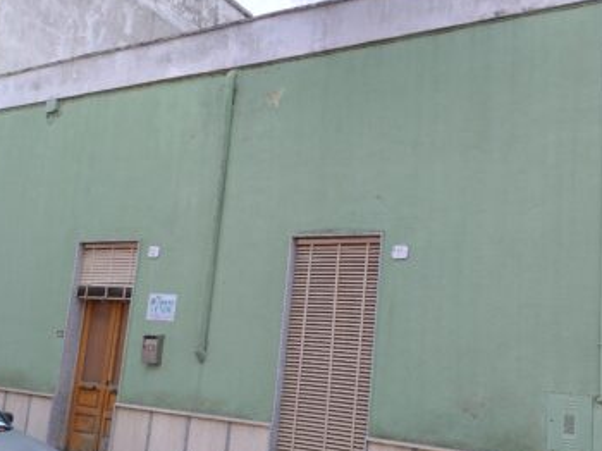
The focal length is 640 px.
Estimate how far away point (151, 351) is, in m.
6.941
